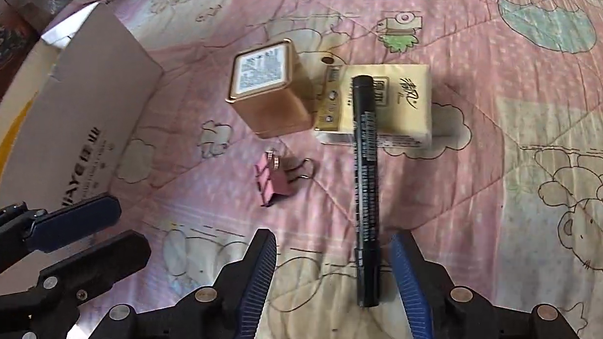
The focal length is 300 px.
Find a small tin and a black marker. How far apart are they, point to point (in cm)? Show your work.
Small tin: pixel (271, 92), depth ≈ 18.3 cm
Black marker: pixel (364, 107), depth ≈ 17.4 cm
Difference in the image plane ≈ 5.7 cm
Depth difference = 18.3 - 17.4 = 0.9 cm
Straight-line distance = √(difference in the image plane² + depth difference²) = √(5.7² + 0.9²) = 5.8 cm
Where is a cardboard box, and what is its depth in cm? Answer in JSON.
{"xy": [72, 137], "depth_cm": 19.7}
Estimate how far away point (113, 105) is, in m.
0.24
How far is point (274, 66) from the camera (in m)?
0.19
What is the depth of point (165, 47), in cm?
32.5
